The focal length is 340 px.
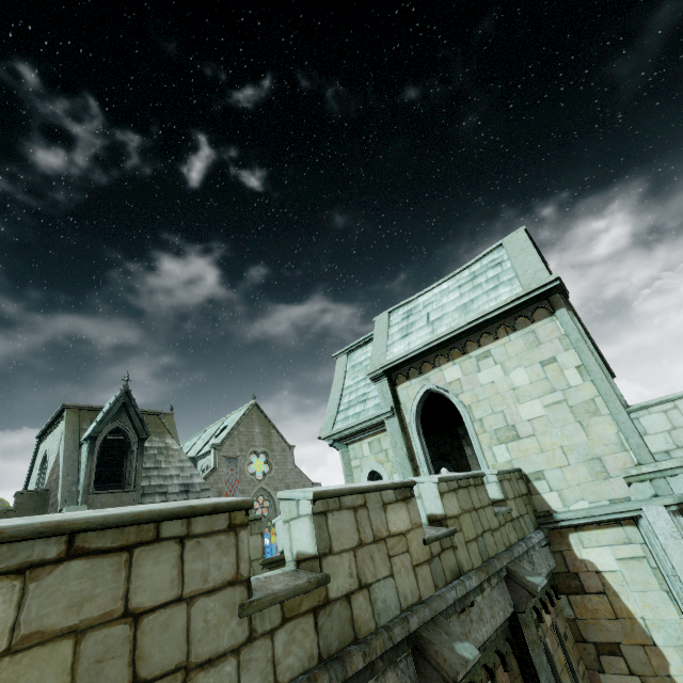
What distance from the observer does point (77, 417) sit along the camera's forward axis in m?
19.4

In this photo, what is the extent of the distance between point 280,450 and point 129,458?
2730cm

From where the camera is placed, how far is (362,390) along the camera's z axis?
47.8 feet

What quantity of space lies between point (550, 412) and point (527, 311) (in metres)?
3.00

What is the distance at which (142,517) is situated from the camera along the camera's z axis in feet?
8.45

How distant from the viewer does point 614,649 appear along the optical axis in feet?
24.6

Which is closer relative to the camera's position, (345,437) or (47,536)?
(47,536)

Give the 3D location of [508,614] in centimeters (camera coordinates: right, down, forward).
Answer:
(282, 461, 577)

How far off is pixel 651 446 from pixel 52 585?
1063 cm

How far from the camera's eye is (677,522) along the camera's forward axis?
282 inches

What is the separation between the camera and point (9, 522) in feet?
7.30

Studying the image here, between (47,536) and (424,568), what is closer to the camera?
(47,536)

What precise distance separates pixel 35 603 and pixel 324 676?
231cm

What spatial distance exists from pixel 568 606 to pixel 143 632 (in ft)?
32.6

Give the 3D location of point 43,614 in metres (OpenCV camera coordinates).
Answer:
(-1.78, 1.62, 2.04)

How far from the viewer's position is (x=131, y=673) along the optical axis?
7.20 ft

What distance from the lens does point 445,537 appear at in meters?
5.37

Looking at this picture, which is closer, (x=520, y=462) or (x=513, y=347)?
(x=520, y=462)

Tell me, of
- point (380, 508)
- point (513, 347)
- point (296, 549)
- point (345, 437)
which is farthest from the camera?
point (345, 437)

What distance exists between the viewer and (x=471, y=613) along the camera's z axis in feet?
16.5

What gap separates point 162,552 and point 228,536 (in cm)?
56

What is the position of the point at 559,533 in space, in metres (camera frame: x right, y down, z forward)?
(5.49, 4.82, 8.59)

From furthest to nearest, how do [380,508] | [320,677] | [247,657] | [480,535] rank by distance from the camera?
[480,535], [380,508], [320,677], [247,657]
